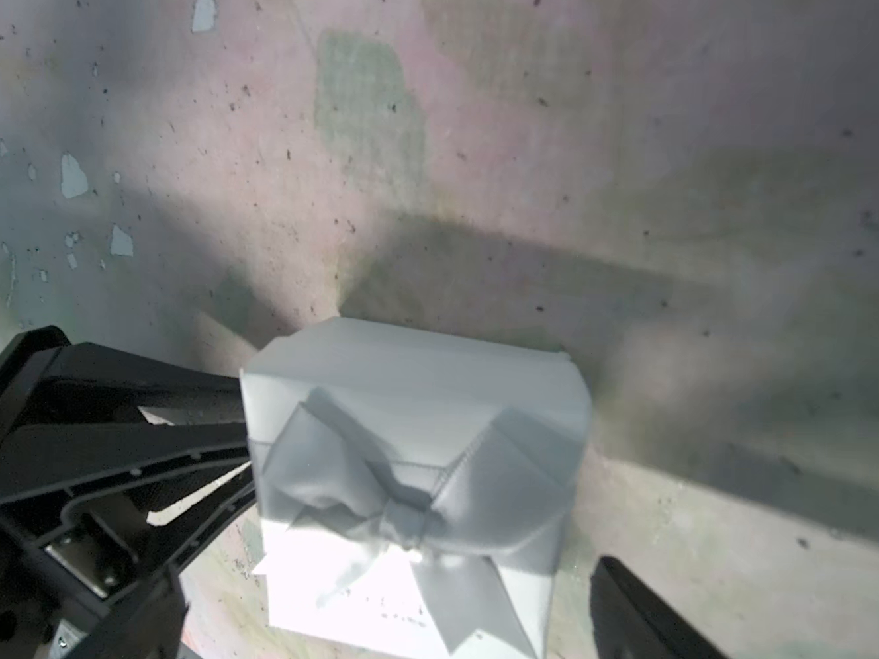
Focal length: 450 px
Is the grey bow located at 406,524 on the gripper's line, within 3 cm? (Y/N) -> Y.
